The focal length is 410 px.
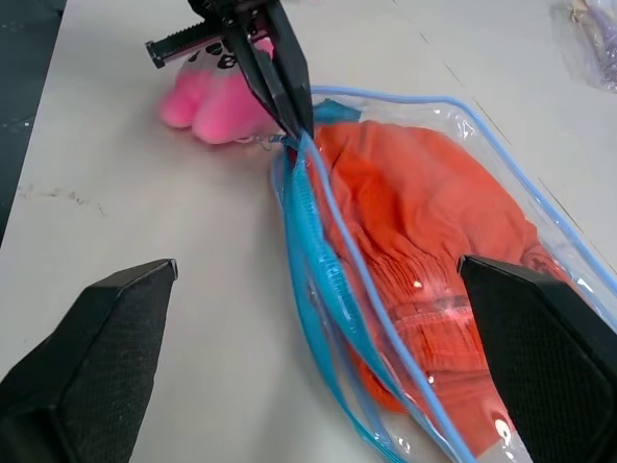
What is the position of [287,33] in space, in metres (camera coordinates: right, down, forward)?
(-0.011, -0.105, 0.218)

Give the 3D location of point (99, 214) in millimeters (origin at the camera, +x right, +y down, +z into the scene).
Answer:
(-119, -10, 232)

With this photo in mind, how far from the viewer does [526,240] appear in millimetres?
248

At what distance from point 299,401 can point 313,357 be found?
0.84 inches

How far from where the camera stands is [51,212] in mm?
227

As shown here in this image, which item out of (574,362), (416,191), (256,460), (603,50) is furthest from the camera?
(603,50)

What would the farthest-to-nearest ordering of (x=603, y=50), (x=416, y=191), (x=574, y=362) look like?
(x=603, y=50), (x=416, y=191), (x=574, y=362)

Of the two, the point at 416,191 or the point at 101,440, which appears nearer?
the point at 101,440

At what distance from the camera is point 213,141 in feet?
0.85

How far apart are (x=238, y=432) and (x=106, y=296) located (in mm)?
131

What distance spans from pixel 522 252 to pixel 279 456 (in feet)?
0.58

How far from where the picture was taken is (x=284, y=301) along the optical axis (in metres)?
0.22

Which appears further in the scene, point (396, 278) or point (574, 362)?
point (396, 278)

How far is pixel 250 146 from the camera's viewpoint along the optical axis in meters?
0.29

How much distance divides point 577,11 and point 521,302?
707 mm

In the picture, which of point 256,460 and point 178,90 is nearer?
point 256,460

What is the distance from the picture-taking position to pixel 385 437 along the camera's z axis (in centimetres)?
17.5

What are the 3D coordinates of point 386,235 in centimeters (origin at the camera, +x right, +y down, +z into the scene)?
(4.1, 0.2, 21.7)

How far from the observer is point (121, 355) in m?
0.07

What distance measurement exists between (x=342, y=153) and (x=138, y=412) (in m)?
0.20

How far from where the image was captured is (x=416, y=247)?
8.45 inches

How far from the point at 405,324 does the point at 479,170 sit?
0.431 feet

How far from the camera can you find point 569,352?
0.06 meters
